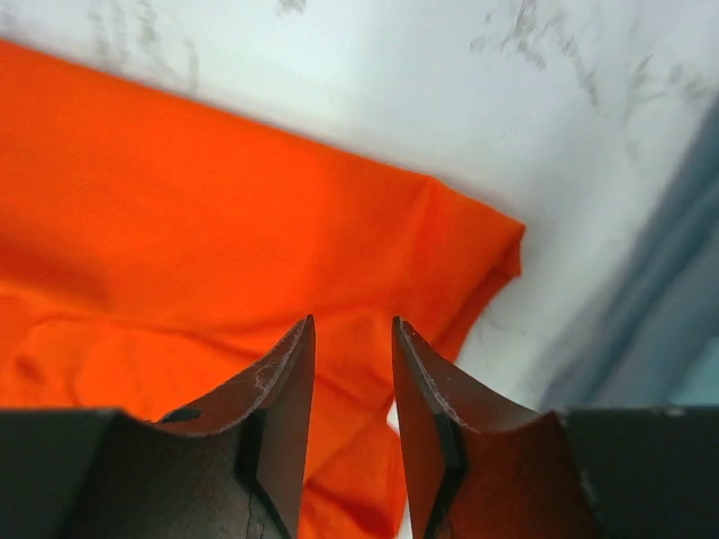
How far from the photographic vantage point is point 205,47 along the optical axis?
20.6 cm

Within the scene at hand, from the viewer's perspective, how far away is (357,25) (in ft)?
0.642

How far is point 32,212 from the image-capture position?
220mm

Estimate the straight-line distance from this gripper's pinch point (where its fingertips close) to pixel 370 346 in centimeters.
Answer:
5.9

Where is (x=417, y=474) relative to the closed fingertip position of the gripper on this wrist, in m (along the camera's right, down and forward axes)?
(0.015, 0.023, -0.056)

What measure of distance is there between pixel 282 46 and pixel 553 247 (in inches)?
6.07

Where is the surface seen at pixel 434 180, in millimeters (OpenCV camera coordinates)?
(34, -40, 194)

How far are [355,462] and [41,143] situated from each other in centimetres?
22.4

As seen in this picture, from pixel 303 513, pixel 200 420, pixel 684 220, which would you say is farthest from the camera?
pixel 303 513

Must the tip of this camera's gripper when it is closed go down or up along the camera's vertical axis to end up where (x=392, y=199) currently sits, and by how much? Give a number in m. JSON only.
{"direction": "up", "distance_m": 0.053}

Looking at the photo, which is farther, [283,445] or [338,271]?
[338,271]

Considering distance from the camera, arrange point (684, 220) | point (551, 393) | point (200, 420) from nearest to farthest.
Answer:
point (200, 420)
point (684, 220)
point (551, 393)

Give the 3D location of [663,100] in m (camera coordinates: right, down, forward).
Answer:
(0.129, -0.072, 0.184)

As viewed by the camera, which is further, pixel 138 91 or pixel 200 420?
pixel 138 91

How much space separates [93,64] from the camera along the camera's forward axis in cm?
21.4

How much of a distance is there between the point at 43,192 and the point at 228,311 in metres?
0.113

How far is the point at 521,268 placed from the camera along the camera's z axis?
0.657 ft

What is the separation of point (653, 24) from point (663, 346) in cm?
13.3

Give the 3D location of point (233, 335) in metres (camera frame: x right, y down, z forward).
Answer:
(-0.061, 0.032, 0.214)

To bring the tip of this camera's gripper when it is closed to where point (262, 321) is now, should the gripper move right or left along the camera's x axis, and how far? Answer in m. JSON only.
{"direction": "left", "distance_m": 0.044}

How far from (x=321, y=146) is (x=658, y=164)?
5.79 inches

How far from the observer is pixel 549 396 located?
0.200 meters

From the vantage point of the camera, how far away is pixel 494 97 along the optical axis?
192mm

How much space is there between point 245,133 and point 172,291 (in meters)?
0.085

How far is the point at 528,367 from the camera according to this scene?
206 millimetres

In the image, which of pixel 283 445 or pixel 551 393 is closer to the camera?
pixel 283 445

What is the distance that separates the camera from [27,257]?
21.9 cm
